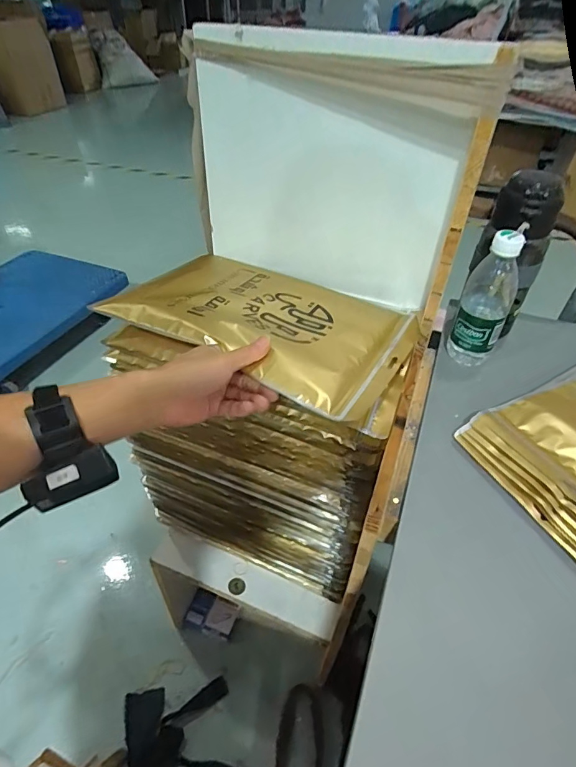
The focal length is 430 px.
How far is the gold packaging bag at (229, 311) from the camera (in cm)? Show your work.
Edges: (96, 305), (381, 398)
Real span ≈ 38.4 cm
Span in the image = √((381 - 96)² + (398 - 305)²) = 300 px
Depth = focal length · real span / span in the image = 430 · 38.4 / 300 = 55.0 cm
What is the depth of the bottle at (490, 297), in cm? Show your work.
Edges: (516, 230), (460, 364)
Real span ≈ 18.7 cm
Span in the image = √((516 - 460)² + (364 - 230)²) = 145 px
Depth = focal length · real span / span in the image = 430 · 18.7 / 145 = 55.5 cm
